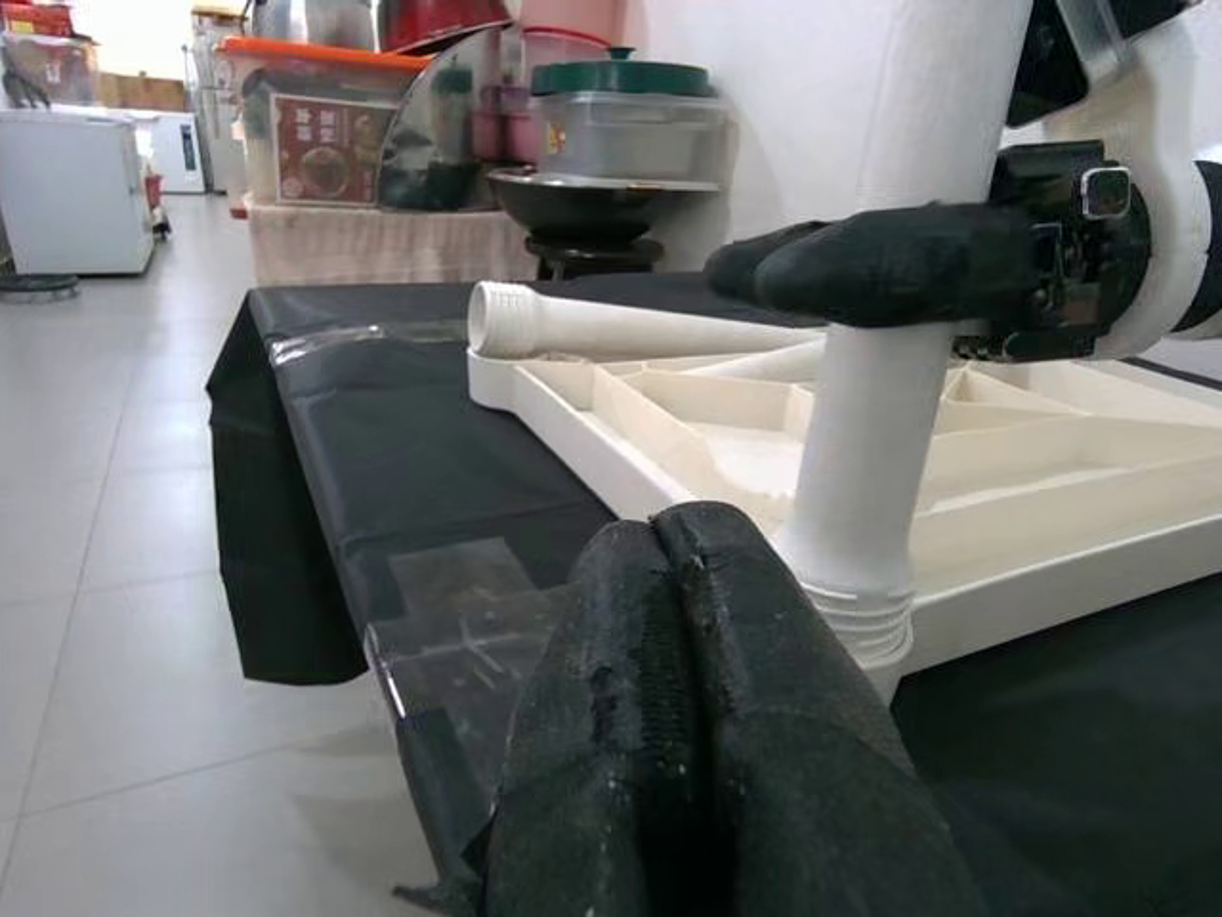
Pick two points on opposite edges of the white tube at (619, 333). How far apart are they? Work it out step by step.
True span ~ 21.5 cm
Edges: (469, 317), (758, 349)
Span in the image = sqrt((758 - 469)**2 + (349 - 317)**2) = 291 px
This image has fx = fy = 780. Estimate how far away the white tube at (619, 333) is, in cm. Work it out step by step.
Distance = focal length * true span / span in the image = 780 * 21.5 / 291 = 57.6 cm
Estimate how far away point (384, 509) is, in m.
0.40
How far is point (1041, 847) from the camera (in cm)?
24.0
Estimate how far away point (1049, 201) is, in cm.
19.1
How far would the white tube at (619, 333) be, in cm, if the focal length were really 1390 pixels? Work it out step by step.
Distance = focal length * true span / span in the image = 1390 * 21.5 / 291 = 102.7 cm
